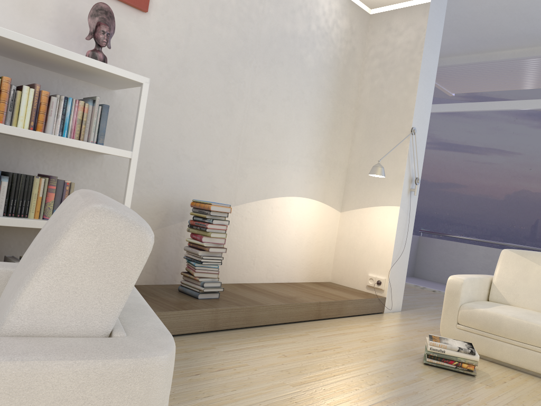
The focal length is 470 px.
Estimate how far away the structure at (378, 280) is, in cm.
479.9
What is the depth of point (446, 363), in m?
3.185
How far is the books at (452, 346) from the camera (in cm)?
319.7
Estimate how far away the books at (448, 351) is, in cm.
319.5
